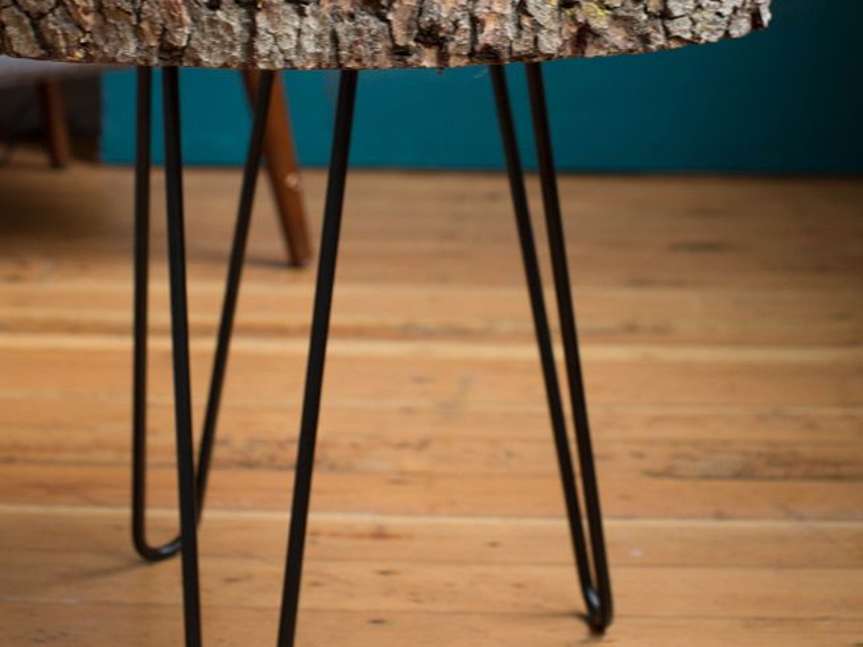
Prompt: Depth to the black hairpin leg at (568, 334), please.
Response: About 174 centimetres

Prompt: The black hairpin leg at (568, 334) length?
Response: About 39 centimetres

